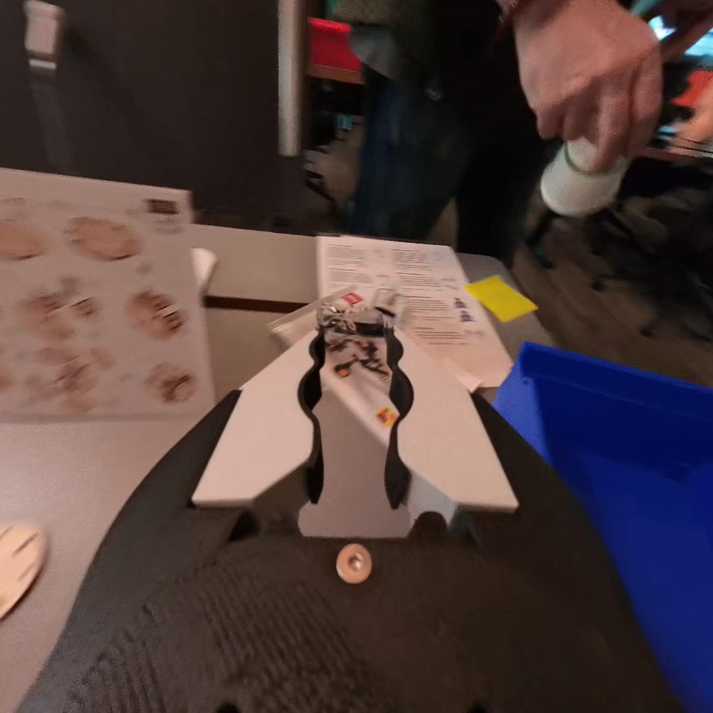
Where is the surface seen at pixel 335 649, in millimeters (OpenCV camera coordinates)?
(-3, 40, 41)

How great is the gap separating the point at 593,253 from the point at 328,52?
2.11m

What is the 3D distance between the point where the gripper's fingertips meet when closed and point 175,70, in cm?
17.5

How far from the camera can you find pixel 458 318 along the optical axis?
38.2 cm

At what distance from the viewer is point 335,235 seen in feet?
1.54

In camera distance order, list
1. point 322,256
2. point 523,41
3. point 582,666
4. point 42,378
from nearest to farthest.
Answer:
point 582,666 → point 42,378 → point 523,41 → point 322,256

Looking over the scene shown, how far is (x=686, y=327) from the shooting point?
167.0cm

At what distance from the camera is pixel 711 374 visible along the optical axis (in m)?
1.44

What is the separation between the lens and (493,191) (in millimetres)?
562

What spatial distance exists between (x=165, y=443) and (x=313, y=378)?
0.20m

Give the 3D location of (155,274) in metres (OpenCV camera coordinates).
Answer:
(-0.131, -0.053, 0.195)

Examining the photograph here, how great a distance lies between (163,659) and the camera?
40 mm

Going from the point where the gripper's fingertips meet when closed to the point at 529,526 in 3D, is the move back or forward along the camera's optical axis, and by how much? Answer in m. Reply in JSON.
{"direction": "back", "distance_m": 0.094}

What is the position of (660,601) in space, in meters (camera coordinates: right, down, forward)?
(0.215, 0.173, 0.212)

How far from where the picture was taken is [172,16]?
155 mm

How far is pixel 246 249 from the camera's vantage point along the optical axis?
1.363ft

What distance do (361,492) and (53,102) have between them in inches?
12.08

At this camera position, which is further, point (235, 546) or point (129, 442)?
point (129, 442)

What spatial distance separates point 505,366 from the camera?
0.34 metres

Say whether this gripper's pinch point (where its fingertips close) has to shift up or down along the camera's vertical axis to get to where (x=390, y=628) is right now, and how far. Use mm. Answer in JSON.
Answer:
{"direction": "down", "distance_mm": 53}

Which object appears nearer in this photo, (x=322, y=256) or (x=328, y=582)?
(x=328, y=582)

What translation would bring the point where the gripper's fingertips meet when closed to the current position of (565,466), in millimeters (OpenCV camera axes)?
(187, 113, 115)

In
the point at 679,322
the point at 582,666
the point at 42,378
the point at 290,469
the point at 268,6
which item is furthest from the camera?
the point at 679,322

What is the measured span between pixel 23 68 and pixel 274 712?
0.28 m

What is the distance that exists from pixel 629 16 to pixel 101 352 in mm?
446

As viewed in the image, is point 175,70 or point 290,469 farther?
point 175,70

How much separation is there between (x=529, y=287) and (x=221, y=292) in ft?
6.04
